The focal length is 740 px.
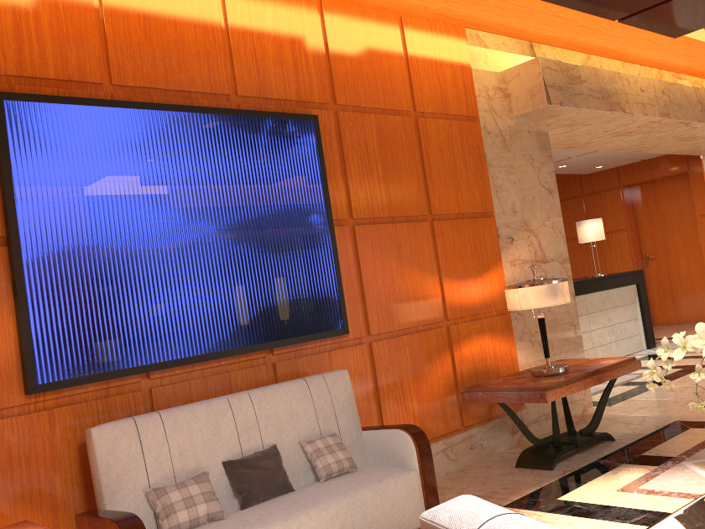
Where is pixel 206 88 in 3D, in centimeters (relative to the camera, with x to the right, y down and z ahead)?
(-87, -105, 442)

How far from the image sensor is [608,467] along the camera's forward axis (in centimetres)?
492

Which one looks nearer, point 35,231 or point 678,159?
point 35,231

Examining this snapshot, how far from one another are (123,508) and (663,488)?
2.99 meters

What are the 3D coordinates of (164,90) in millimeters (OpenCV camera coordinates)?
(-1078, -998, 4266)

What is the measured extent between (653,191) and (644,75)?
19.2 ft

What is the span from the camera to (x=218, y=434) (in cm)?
386

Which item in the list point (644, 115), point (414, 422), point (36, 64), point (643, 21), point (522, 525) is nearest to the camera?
point (522, 525)

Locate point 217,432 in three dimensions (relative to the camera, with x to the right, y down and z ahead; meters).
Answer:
(-0.69, 0.86, 3.87)

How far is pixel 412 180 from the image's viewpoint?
5.50 meters

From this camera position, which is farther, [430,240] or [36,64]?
[430,240]

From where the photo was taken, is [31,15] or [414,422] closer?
[31,15]

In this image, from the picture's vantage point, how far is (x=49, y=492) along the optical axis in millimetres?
3572

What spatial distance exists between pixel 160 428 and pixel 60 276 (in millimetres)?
891

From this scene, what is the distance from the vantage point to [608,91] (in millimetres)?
7002

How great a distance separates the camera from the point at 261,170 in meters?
4.55

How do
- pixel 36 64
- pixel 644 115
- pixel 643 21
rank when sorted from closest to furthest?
pixel 36 64 → pixel 643 21 → pixel 644 115

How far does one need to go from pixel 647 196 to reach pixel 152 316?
11887mm

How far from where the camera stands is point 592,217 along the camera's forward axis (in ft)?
46.7

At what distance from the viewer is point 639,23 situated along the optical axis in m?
6.14

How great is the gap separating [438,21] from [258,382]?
3.34 meters

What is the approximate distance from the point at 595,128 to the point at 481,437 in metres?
3.71

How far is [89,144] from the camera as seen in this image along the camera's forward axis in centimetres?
386
